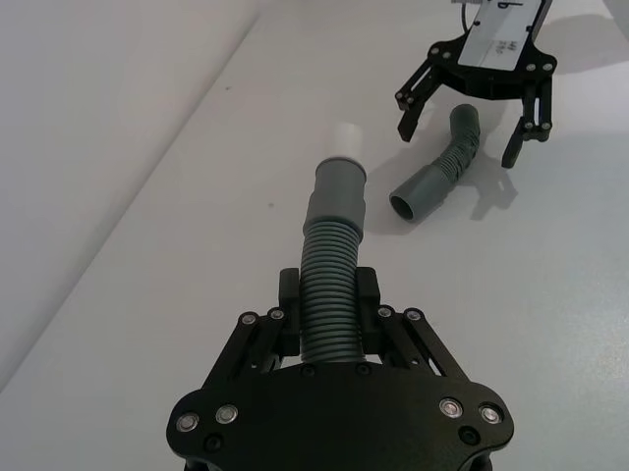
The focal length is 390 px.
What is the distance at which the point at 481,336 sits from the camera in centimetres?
21.3

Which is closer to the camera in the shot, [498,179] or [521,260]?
[521,260]

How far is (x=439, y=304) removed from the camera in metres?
0.231

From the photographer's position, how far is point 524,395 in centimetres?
18.6

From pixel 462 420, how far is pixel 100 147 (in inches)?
14.07

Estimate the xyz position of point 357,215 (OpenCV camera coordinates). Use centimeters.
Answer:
(1.9, -0.9, 16.9)

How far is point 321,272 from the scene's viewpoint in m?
0.155

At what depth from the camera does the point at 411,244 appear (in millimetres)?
272

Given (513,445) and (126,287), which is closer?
(513,445)

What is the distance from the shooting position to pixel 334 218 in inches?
6.45

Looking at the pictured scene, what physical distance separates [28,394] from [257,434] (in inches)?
7.83

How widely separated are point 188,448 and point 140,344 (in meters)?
0.166

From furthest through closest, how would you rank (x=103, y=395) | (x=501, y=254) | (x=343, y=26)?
(x=343, y=26) → (x=501, y=254) → (x=103, y=395)

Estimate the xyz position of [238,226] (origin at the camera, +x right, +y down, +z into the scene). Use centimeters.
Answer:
(-6.0, -0.9, 30.7)

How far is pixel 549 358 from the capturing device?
0.651ft

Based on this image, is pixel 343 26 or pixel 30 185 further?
pixel 343 26

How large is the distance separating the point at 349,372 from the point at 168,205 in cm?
27.9

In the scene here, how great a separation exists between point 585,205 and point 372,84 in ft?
0.858

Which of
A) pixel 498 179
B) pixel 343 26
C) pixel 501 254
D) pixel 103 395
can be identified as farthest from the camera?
pixel 343 26

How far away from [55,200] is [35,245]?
39 mm

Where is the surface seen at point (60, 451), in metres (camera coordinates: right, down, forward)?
(-0.124, 0.106, 0.188)

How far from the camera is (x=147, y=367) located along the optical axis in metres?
0.219

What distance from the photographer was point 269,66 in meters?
0.525
